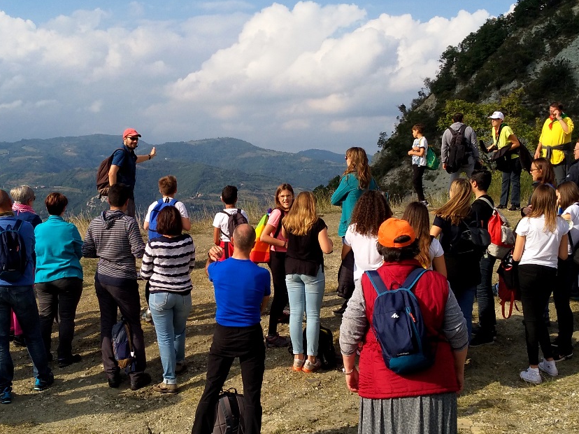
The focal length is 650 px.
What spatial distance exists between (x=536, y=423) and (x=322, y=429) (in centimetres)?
172

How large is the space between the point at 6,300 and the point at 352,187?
3.63m

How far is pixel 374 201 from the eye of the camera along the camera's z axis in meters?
4.80

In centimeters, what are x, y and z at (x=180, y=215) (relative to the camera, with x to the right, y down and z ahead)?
(-98, -2, 578)

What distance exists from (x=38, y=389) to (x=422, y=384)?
4.57m

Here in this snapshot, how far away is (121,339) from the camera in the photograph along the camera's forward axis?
6528 mm

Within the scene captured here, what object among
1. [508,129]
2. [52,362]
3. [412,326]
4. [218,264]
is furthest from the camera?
[508,129]

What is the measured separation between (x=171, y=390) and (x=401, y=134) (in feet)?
125

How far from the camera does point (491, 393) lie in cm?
617

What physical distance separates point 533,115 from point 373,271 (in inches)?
1231

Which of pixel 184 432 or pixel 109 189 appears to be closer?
pixel 184 432

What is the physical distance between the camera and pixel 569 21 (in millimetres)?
42131

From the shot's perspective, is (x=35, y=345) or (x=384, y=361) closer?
(x=384, y=361)

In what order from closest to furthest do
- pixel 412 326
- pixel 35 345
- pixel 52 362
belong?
1. pixel 412 326
2. pixel 35 345
3. pixel 52 362

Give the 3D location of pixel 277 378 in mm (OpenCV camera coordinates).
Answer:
(-136, 1614, 6651)

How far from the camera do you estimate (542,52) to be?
4173cm

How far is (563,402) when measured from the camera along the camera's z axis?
233 inches

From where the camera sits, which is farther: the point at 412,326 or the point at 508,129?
the point at 508,129

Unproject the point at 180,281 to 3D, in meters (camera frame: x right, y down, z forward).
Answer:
(-1.01, 0.59, 5.93)

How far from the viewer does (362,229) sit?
4.81 m

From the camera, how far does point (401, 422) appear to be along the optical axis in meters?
3.51

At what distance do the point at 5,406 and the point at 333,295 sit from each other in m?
4.82

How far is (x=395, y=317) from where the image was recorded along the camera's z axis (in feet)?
10.9
